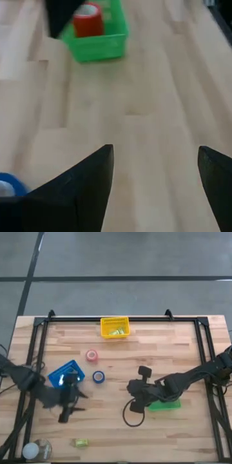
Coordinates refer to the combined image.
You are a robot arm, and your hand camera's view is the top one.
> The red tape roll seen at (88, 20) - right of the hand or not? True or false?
False
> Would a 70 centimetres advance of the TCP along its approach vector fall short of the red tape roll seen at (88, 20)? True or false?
False
